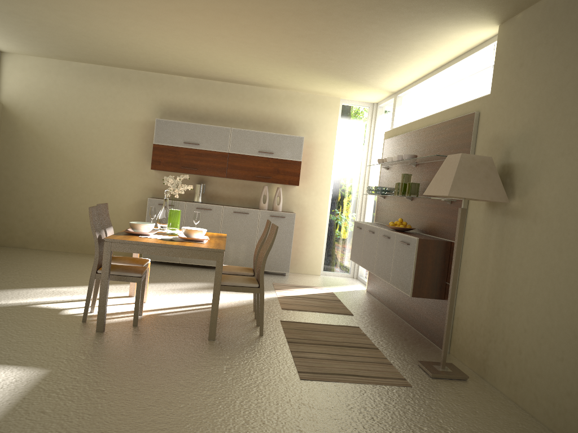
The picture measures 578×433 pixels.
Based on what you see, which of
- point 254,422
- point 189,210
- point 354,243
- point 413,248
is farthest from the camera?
point 189,210

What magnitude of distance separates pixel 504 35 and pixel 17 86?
6.96 meters

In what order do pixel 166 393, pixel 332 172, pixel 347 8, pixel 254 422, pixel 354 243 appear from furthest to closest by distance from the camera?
pixel 332 172 → pixel 354 243 → pixel 347 8 → pixel 166 393 → pixel 254 422

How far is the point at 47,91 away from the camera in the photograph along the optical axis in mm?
7779

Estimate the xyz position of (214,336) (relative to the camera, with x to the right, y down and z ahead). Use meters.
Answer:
(-0.64, 1.03, 4.29)

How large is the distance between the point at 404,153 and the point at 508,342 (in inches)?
125

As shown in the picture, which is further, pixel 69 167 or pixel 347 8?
pixel 69 167

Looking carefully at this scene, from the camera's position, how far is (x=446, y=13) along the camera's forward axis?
4256 millimetres

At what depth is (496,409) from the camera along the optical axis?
11.3 ft

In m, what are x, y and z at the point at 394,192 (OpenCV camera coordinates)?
(1.26, -0.29, 5.97)

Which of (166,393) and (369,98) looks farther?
(369,98)

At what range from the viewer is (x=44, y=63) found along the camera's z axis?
25.4ft

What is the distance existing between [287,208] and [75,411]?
580 centimetres

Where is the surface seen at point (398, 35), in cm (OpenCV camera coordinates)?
(108, -179, 494)

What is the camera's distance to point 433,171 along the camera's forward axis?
5.42 m

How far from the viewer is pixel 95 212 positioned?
453cm

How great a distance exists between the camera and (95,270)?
4.39 meters

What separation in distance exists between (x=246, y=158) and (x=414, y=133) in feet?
9.13

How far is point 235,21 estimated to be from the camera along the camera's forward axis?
16.6 feet

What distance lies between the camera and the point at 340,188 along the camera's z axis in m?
8.51

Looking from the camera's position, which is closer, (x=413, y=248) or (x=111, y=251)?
(x=111, y=251)

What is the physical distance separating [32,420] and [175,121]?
569 cm

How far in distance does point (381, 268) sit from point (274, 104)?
3.68m
